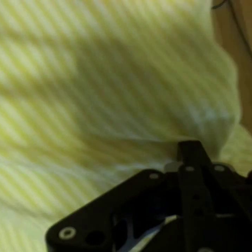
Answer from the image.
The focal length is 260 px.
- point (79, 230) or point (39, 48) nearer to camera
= point (79, 230)
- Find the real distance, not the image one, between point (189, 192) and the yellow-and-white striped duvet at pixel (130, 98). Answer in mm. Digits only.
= 82
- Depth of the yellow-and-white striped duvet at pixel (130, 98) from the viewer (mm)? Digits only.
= 165
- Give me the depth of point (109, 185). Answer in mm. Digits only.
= 172
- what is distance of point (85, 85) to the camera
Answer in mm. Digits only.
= 166
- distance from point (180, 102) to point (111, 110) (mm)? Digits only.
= 45
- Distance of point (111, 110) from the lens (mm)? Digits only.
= 168
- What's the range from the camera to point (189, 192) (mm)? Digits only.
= 100
